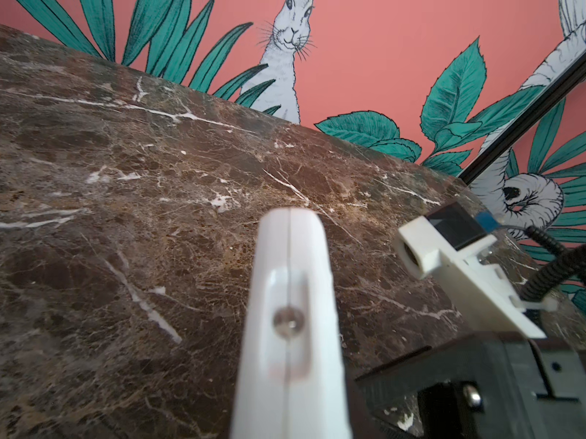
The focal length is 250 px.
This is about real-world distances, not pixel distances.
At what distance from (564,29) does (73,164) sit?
913 millimetres

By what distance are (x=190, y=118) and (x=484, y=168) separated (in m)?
0.820

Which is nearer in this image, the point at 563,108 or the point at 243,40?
the point at 243,40

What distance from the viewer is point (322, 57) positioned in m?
0.462

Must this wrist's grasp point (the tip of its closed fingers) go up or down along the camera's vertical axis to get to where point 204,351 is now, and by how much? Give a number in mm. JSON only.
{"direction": "down", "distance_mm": 43}

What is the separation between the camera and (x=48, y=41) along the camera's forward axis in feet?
1.108

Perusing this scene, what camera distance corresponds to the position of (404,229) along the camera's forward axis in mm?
165

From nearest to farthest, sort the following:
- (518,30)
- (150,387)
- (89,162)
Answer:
(150,387), (89,162), (518,30)

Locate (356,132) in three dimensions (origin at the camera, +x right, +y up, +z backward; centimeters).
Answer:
(15.6, 20.0, -59.4)

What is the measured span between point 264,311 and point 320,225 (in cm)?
3.5

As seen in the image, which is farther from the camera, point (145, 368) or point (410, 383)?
point (145, 368)

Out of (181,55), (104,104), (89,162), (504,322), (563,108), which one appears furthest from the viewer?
(563,108)

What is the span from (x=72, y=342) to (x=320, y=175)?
1.122ft

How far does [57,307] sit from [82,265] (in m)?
0.031

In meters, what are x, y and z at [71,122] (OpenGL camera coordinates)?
(-0.238, 0.098, -0.267)

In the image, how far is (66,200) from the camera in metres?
0.213

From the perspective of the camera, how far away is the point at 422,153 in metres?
0.686

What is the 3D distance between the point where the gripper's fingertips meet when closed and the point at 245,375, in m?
0.038

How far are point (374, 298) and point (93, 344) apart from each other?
0.834ft

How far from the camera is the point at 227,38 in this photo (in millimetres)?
410

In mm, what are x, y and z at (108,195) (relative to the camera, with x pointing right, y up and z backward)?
(-171, 21, -232)

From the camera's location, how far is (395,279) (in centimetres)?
32.2

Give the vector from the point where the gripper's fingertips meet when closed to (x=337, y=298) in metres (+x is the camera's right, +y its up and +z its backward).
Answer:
(0.046, -0.030, -0.169)

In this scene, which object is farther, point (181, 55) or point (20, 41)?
point (181, 55)

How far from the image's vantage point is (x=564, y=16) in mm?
496

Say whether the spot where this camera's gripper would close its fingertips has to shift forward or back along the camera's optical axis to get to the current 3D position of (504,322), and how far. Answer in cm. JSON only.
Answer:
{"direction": "forward", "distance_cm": 3.2}

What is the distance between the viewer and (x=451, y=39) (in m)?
0.487
